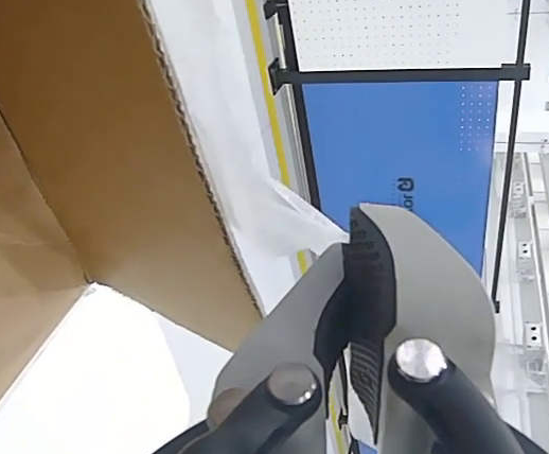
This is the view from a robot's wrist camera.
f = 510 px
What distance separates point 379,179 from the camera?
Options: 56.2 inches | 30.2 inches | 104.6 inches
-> 104.6 inches
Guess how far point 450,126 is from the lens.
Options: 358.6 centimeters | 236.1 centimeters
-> 236.1 centimeters
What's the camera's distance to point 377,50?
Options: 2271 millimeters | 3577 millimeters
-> 2271 millimeters
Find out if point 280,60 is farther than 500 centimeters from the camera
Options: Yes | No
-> No
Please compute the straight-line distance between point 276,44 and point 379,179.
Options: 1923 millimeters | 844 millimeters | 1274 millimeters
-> 844 millimeters
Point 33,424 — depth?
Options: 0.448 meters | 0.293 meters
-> 0.448 meters
